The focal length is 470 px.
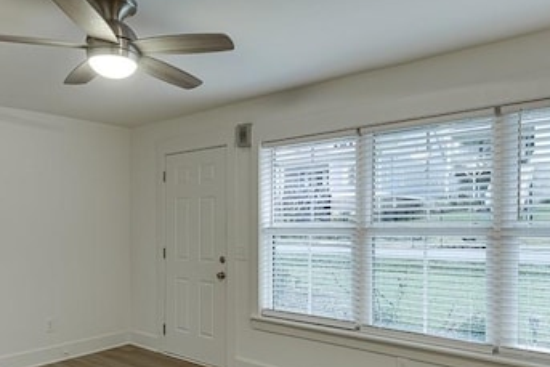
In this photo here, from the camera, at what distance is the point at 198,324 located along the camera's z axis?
4.36 meters

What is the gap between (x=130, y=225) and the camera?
5183mm

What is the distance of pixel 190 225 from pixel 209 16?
246 centimetres

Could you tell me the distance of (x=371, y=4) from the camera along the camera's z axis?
7.89 ft

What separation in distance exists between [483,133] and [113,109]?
10.2 ft

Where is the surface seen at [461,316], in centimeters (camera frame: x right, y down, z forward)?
(115, 84, 291)

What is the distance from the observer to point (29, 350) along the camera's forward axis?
4.15 meters

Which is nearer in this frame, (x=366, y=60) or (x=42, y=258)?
(x=366, y=60)

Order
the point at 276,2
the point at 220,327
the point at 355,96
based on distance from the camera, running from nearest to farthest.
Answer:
the point at 276,2 → the point at 355,96 → the point at 220,327

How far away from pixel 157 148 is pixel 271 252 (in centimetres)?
179

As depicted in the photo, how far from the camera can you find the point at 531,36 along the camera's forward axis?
9.19 feet

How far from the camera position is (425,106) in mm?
3106

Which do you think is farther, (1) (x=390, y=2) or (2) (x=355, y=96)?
(2) (x=355, y=96)

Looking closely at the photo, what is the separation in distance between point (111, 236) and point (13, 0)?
310 cm

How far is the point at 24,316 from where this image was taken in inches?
164

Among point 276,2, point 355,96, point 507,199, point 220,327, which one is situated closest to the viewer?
point 276,2

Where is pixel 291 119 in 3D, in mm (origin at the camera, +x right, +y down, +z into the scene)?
(120, -489, 3791)

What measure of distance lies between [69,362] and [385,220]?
3220mm

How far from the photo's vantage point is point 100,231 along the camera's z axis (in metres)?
4.87

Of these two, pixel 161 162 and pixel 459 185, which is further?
pixel 161 162

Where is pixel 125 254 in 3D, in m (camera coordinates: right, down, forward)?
(-1.66, 0.79, 5.10)

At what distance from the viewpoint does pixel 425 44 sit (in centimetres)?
292

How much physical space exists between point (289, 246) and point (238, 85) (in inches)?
52.1
